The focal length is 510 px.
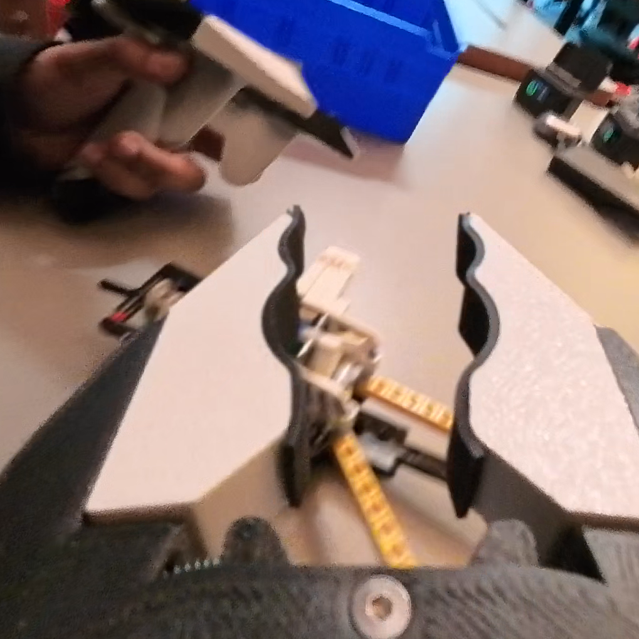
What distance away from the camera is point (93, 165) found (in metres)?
0.27

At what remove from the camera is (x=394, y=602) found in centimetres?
5.5

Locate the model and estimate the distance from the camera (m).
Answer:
(335,348), 0.204 m

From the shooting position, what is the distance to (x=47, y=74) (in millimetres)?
262

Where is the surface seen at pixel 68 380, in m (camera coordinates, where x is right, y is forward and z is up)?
(-0.104, 0.236, -0.023)

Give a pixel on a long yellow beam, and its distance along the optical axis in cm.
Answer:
[406, 400], 23.0 cm

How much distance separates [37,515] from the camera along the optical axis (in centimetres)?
7.0

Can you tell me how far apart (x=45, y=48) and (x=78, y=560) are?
0.955ft

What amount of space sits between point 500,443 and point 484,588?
0.071 feet

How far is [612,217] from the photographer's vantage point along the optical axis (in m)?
0.49

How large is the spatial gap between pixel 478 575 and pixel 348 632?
0.047 feet

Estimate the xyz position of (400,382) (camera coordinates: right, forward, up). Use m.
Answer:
(0.047, 0.281, -0.032)

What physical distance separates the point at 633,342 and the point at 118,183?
36.6cm

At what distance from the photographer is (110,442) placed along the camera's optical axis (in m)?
0.08

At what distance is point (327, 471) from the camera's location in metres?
0.24

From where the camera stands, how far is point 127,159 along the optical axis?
10.35 inches

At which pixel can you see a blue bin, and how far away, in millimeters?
[335, 36], 386 millimeters
